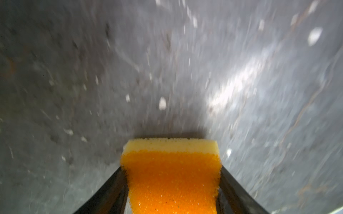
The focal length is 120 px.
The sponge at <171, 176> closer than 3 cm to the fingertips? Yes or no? Yes
